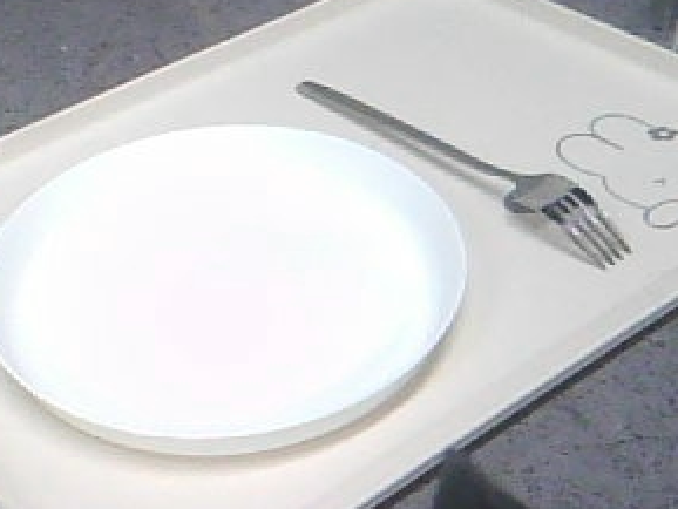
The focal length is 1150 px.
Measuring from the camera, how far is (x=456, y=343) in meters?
0.423

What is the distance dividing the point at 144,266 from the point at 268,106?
5.24 inches

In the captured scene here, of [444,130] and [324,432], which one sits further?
[444,130]

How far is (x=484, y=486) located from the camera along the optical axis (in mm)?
104

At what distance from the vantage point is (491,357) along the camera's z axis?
1.372ft

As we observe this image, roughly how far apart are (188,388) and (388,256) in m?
0.100

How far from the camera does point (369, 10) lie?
628 mm

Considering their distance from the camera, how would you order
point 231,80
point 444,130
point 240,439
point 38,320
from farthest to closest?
point 231,80
point 444,130
point 38,320
point 240,439

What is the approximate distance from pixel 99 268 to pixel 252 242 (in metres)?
0.063

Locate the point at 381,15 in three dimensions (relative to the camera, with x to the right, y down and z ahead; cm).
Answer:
(2.2, -12.7, 62.5)

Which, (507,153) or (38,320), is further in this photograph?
(507,153)

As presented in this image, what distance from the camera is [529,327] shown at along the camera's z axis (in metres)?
0.431

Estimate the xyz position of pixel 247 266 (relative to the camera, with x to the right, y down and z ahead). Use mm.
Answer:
(-36, 5, 456)

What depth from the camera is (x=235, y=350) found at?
1.373 ft

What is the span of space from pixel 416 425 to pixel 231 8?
1.082 feet

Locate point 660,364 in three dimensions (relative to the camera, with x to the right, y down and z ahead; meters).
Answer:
(0.110, 0.039, 0.417)

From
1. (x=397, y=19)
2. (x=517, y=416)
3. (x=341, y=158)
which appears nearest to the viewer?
(x=517, y=416)

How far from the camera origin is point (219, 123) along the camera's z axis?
54.7 cm

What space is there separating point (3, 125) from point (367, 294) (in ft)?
0.739

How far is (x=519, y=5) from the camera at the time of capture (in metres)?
0.617

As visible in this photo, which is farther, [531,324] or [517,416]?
[531,324]

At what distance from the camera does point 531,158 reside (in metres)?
0.516

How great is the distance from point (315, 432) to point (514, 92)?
241mm
